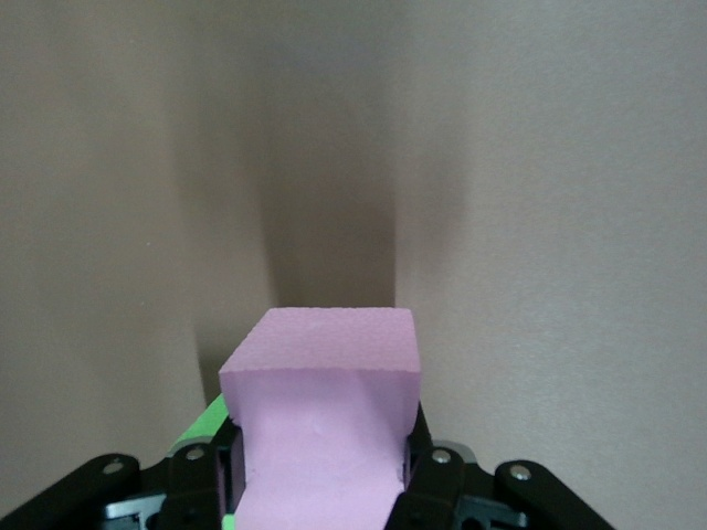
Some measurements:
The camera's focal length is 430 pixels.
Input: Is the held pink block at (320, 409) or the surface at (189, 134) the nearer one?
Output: held pink block at (320, 409)
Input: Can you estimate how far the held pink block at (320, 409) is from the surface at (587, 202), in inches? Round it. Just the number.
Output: 6
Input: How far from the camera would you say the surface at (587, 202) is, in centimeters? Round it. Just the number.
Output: 19
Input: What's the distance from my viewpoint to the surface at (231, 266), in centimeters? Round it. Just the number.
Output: 23
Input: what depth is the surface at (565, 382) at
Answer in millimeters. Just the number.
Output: 211
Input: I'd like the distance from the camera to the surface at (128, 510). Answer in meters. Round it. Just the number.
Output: 0.10
